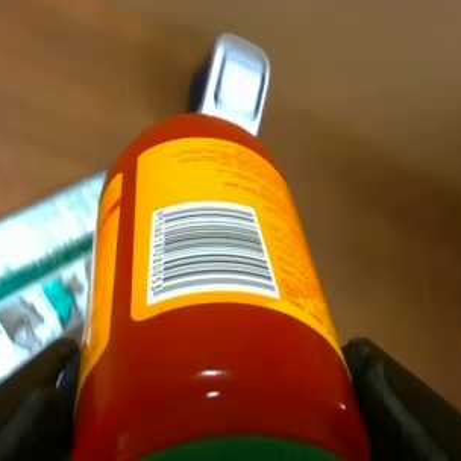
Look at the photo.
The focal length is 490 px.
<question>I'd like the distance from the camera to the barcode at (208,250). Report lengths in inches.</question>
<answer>3.3 in</answer>
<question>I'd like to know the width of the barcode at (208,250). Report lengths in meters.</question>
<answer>0.020 m</answer>
